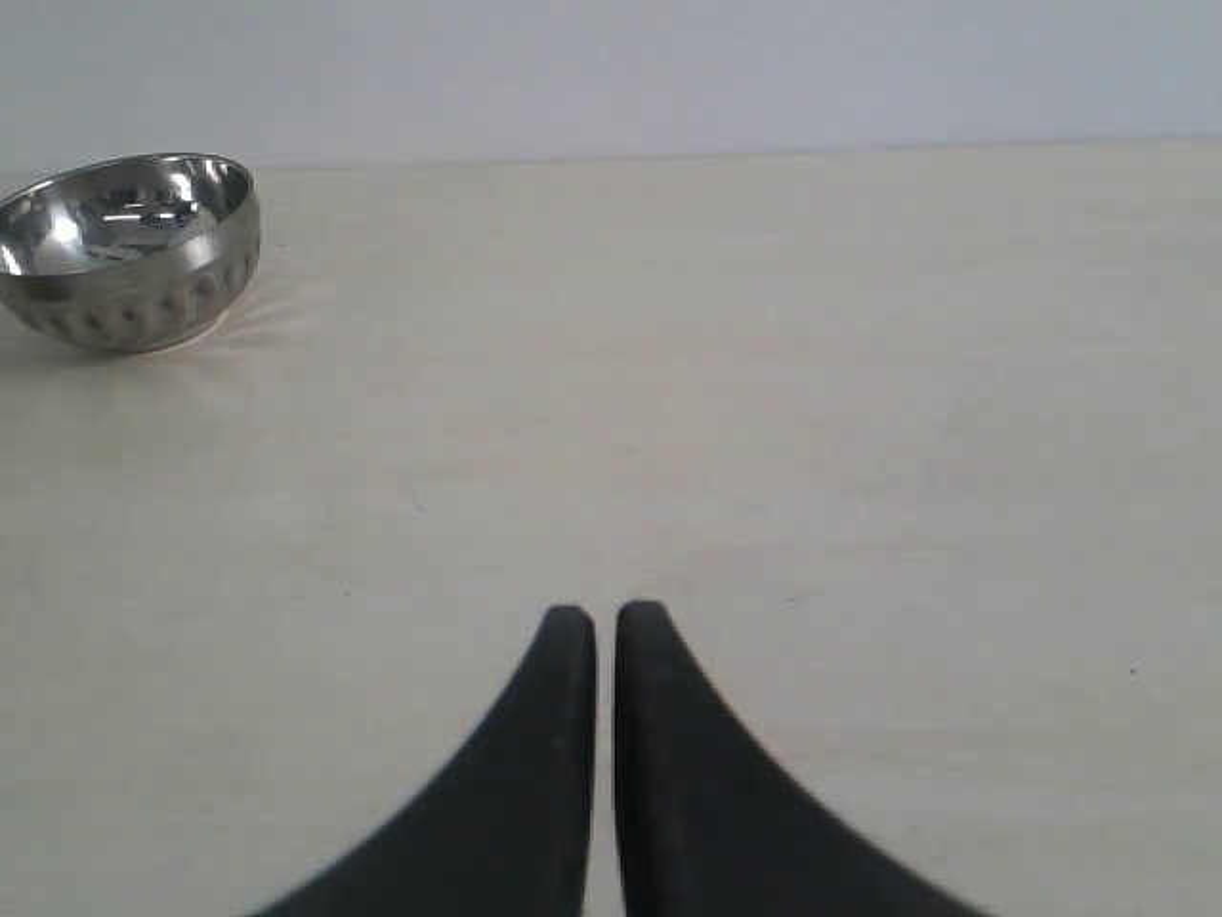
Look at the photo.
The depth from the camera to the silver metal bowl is 0.429 meters.
